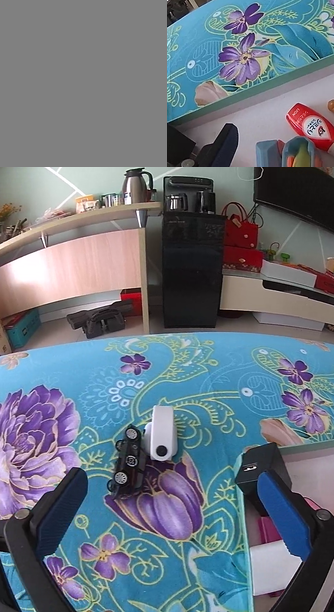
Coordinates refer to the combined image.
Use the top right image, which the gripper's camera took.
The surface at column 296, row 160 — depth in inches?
5.0 inches
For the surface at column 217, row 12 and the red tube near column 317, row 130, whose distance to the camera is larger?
the surface at column 217, row 12
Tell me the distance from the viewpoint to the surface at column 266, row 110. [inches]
8.0 inches
